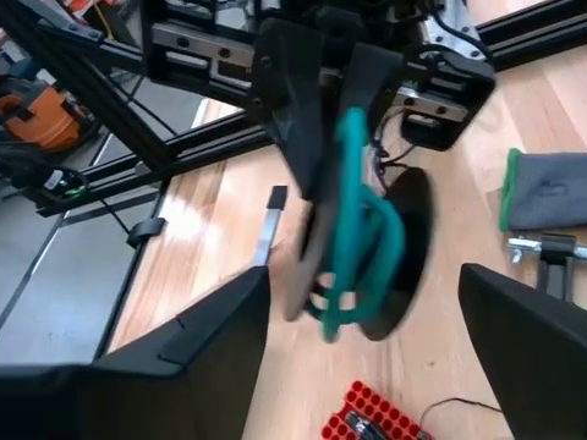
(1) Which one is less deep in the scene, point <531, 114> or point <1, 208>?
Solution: point <531, 114>
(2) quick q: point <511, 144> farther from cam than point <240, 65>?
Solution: yes
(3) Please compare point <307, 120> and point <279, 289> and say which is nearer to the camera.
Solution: point <307, 120>
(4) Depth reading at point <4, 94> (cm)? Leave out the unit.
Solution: 274.1
